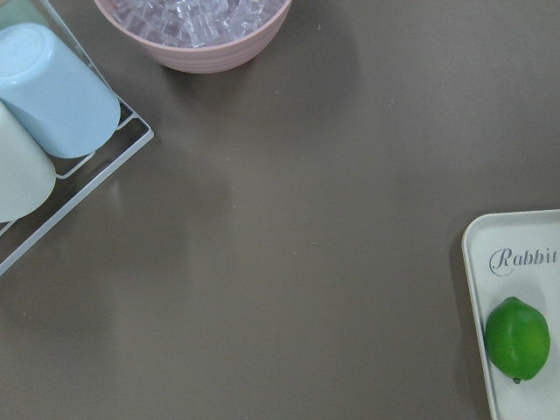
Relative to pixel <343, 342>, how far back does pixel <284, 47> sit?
Estimated 7.3 centimeters.
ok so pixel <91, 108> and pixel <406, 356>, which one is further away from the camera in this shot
Pixel <406, 356> is farther.
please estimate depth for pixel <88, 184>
I'd estimate 40.9 centimeters.
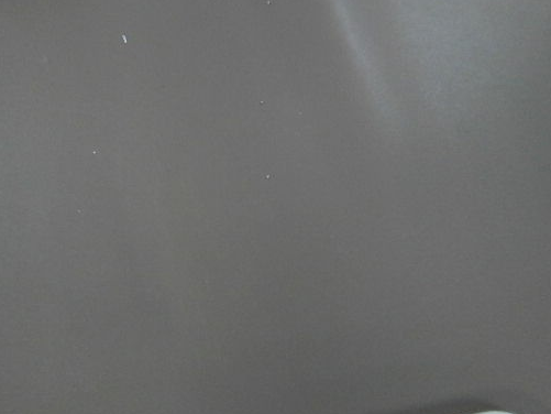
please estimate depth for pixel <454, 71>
I'd estimate 37.7 centimeters.
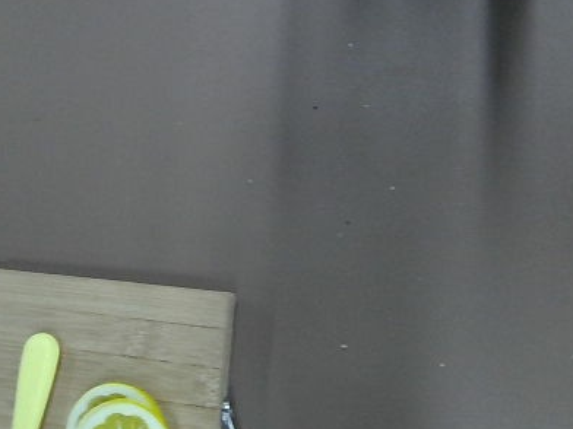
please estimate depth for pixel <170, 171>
I'd estimate 41.2 centimeters.
